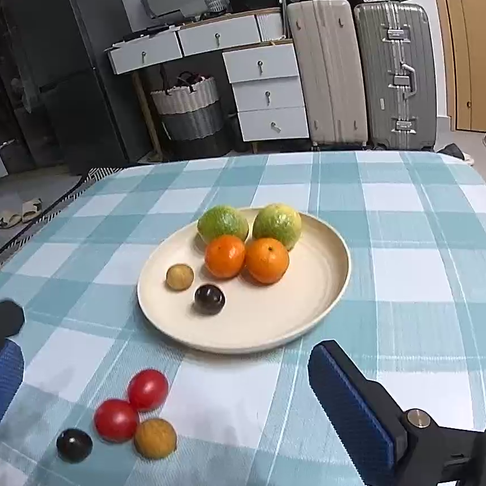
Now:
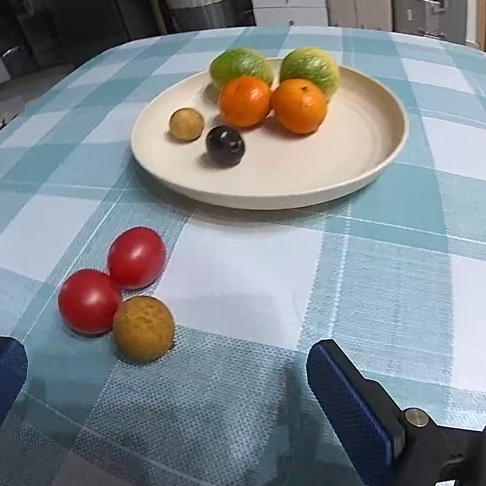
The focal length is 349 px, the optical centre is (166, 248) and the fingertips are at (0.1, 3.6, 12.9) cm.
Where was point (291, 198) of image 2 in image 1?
[256, 346]
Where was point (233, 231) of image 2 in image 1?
[215, 367]
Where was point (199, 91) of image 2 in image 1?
[189, 241]
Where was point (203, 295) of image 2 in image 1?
[195, 415]
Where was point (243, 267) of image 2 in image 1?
[222, 396]
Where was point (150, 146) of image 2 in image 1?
[152, 297]
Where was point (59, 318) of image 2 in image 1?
[93, 430]
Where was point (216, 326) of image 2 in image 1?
[204, 435]
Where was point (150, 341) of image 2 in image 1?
[160, 445]
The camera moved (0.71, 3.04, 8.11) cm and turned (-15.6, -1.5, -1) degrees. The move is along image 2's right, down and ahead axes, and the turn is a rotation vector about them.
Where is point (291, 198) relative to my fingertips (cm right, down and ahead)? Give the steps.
In image 1: (256, 346)
Lens distortion: too large to triangulate
Depth ≈ 16.6 cm
Right of the camera ≈ 6.3 cm
Down from the camera ≈ -2.5 cm
From the fingertips = (right, down, depth) - fingertips = (6.3, -2.5, 16.6) - (0.1, 3.6, 12.9) = (6.2, -6.1, 3.7) cm
Is that point where the fingertips would close? no
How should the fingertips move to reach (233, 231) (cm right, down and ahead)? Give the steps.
In image 1: (215, 367)
Lens distortion: too large to triangulate
Depth ≈ 19.2 cm
Right of the camera = (x - centre x) · depth / focal length = (233 - 166) · 19.2 / 349 = 3.7 cm
Down from the camera = (y - centre y) · depth / focal length = (231 - 248) · 19.2 / 349 = -0.9 cm
From the fingertips = (right, down, depth) - fingertips = (3.7, -0.9, 19.2) - (0.1, 3.6, 12.9) = (3.6, -4.5, 6.3) cm
Is that point where the fingertips would close? no
